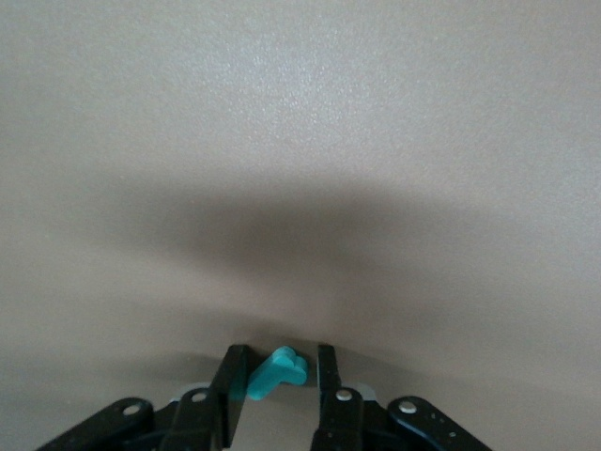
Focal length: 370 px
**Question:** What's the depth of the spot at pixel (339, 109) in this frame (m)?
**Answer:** 0.136

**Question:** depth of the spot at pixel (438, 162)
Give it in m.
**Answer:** 0.140

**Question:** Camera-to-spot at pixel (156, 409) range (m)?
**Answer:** 0.159

